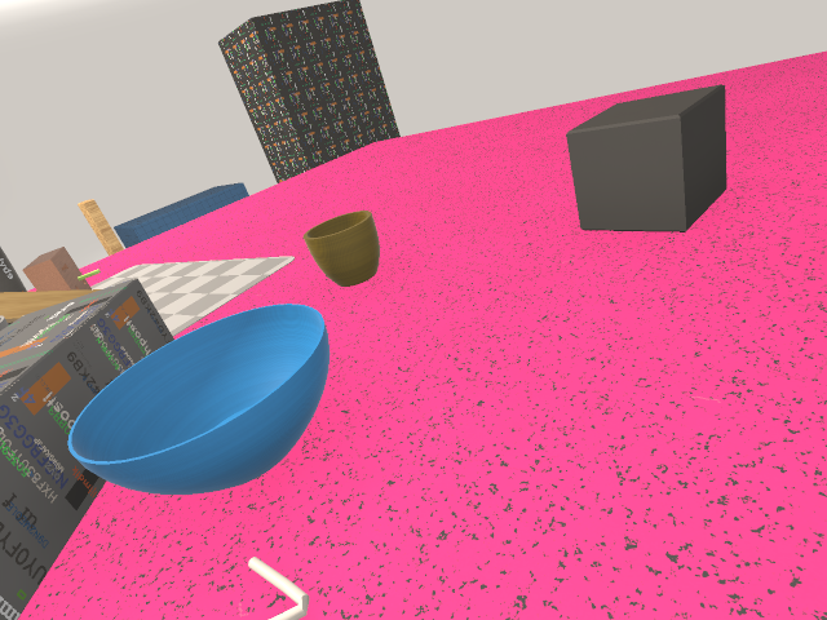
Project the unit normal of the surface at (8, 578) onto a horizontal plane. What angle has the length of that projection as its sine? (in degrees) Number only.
90
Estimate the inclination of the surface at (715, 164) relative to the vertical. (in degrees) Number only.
0
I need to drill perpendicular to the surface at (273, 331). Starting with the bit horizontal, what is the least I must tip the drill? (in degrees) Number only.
21
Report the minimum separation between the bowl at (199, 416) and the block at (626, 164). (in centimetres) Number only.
17
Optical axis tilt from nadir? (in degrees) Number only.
65
